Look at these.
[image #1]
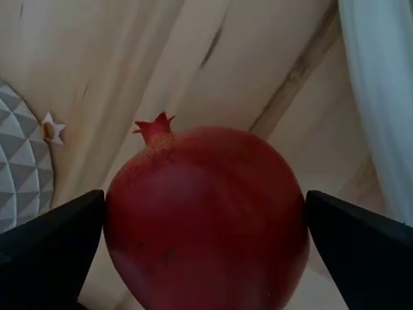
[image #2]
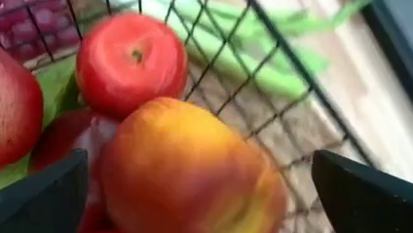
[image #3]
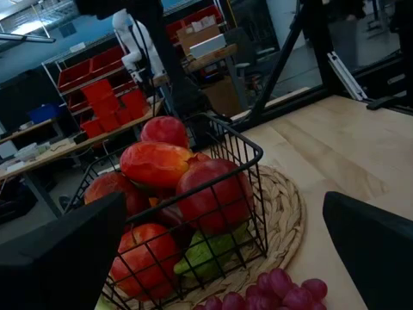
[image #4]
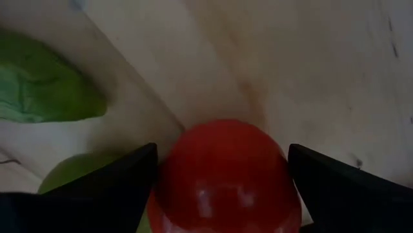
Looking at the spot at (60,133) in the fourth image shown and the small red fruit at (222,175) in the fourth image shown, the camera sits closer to the small red fruit at (222,175) in the fourth image shown.
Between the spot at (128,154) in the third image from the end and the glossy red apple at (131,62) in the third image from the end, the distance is 97 mm.
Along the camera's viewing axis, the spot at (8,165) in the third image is 2555 mm out.
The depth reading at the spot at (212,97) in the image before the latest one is 2785 mm.
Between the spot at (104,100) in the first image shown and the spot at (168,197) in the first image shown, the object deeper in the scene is the spot at (104,100) in the first image shown.
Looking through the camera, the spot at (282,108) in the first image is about 124 mm away.
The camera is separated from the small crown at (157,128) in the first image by 115 mm.
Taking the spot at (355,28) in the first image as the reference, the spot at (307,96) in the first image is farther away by 27 mm.
